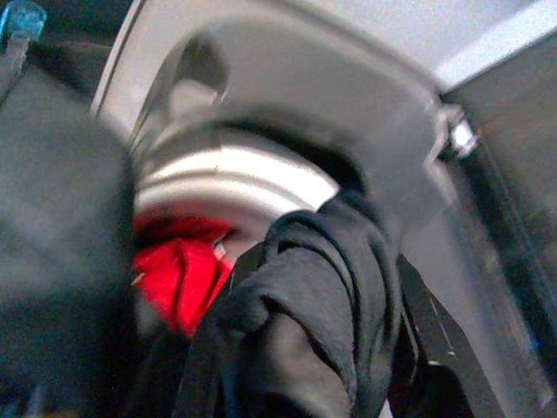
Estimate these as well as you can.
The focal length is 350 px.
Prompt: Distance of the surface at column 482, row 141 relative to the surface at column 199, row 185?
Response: 26.9 cm

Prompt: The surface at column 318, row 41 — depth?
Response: 26.4 cm

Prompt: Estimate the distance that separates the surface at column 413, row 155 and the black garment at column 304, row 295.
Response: 30.3 cm

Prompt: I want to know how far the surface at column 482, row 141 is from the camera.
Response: 33.3 cm

